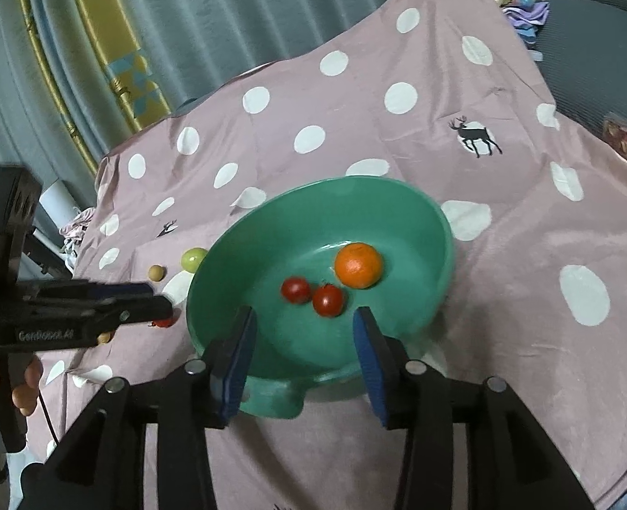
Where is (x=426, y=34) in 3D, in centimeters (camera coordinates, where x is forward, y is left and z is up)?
(38.0, -22.2, 42.0)

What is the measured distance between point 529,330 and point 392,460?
0.141 m

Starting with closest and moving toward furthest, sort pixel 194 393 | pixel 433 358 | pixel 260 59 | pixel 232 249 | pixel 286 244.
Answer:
pixel 194 393 → pixel 433 358 → pixel 232 249 → pixel 286 244 → pixel 260 59

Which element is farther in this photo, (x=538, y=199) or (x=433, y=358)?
(x=538, y=199)

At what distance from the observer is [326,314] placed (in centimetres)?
23.3

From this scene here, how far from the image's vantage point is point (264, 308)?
272mm

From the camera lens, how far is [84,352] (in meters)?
0.302

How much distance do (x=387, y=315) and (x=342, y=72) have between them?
1.706 ft

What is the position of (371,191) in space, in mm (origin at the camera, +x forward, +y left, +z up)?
(254, -55, 59)

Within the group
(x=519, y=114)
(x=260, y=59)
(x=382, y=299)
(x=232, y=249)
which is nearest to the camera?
(x=382, y=299)

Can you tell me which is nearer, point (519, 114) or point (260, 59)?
point (519, 114)

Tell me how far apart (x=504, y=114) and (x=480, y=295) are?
1.187ft

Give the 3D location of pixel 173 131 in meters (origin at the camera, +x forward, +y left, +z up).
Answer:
(0.601, 0.358, 0.314)

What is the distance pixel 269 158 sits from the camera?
552 millimetres

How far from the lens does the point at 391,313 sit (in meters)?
0.222

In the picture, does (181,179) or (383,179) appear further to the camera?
(181,179)

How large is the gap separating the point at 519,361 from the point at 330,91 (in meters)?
0.570

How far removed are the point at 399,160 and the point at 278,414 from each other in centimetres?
38.5

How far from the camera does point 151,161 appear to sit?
2.094ft

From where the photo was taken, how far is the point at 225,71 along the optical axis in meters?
0.855

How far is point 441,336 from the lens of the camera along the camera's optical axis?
0.636 feet

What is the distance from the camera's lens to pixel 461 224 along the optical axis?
27.5 cm

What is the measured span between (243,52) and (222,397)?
3.594 feet
